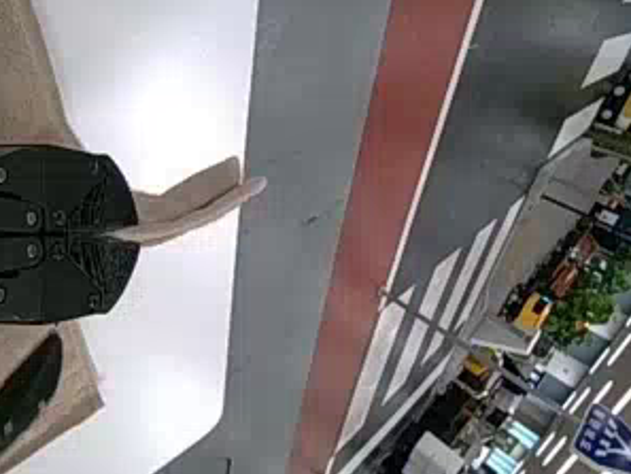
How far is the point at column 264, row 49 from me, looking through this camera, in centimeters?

~164.6 cm

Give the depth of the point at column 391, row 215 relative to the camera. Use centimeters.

~318.9 cm

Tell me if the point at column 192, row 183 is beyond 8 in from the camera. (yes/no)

yes

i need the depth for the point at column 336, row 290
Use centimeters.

~308.8 cm

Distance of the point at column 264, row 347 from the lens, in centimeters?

~270.3 cm

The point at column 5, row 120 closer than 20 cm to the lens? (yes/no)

no

